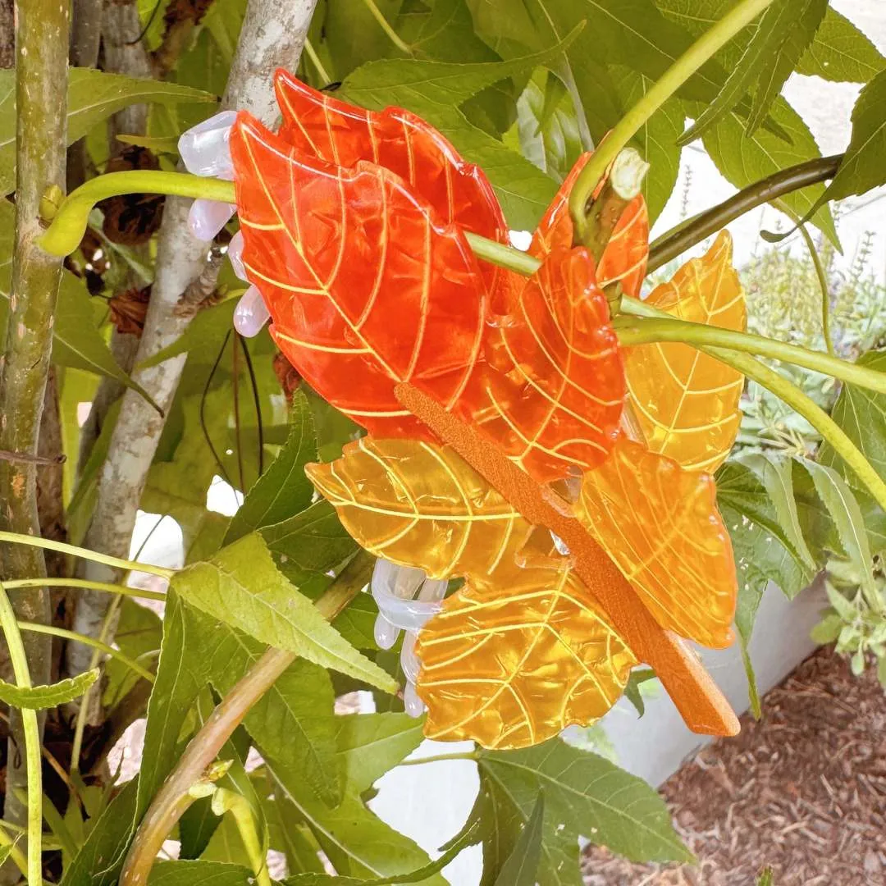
### For this image, determine the depth of the red leaf shape at 358,278. Reply in plain English.
From where the picture was taken, the red leaf shape at 358,278 is about 19.4 centimetres away.

### Can you tell if the point at 511,348 is closer to the camera than the point at 116,539? Return a boolean.
True

### I want to know how far the serrated green leaf at 269,609 is from the camera. Reply in plain English.
The serrated green leaf at 269,609 lies at roughly 21.6 centimetres from the camera.

